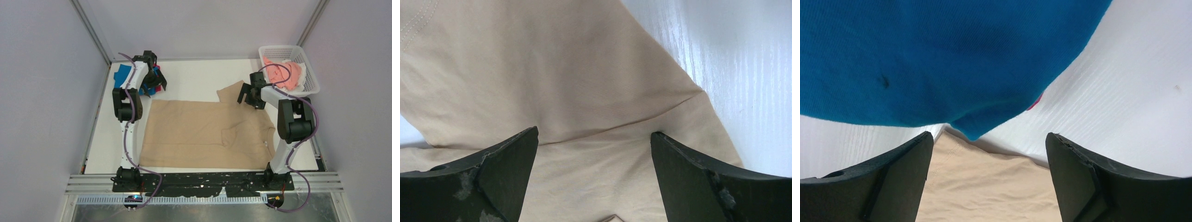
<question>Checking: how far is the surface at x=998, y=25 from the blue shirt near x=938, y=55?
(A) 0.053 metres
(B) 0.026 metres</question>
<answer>(B) 0.026 metres</answer>
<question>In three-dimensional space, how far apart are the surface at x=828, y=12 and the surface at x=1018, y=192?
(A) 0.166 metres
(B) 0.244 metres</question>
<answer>(B) 0.244 metres</answer>
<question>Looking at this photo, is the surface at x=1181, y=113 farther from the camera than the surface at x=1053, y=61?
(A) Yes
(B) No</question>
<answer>(A) Yes</answer>
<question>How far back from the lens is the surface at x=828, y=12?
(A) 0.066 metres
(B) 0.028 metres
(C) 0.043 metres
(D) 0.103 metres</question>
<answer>(A) 0.066 metres</answer>
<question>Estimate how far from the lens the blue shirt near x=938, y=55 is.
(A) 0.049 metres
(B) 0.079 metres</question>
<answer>(B) 0.079 metres</answer>
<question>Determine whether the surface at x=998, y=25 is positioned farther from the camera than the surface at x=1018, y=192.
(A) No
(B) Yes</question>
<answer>(A) No</answer>
